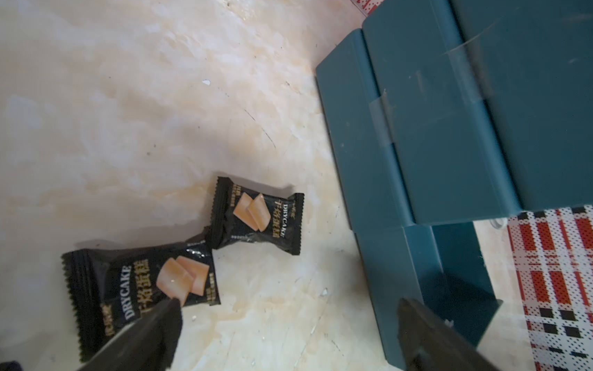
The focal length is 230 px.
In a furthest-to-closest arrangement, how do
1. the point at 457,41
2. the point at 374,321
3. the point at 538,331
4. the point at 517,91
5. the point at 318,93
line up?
the point at 538,331 → the point at 318,93 → the point at 374,321 → the point at 457,41 → the point at 517,91

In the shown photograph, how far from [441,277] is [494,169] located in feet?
0.876

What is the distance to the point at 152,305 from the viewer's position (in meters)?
0.137

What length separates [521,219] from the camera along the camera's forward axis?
68.3 cm

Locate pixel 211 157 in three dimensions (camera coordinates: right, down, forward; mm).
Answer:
(-74, -23, 199)

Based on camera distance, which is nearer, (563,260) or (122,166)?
(122,166)

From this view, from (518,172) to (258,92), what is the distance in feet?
0.729

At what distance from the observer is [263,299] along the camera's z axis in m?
0.199

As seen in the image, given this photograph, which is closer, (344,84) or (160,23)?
(160,23)

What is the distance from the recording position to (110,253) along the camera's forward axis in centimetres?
13.6

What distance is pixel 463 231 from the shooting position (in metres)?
0.354

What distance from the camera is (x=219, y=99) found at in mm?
216

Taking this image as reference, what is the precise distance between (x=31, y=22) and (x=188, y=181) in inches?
5.41

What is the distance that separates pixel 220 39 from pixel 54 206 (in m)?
0.192

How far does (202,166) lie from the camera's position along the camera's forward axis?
192 mm

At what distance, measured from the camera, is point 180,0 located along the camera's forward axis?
21.4cm

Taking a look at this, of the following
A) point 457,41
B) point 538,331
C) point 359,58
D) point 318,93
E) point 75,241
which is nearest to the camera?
point 75,241

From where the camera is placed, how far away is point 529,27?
0.150 m

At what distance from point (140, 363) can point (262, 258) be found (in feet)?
0.430

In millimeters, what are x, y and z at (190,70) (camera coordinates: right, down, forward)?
(-96, -97, 205)

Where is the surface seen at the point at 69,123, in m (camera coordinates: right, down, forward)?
(-0.149, -0.038, 0.145)

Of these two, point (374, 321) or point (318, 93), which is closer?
point (374, 321)

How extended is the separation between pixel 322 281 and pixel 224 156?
14.9 cm
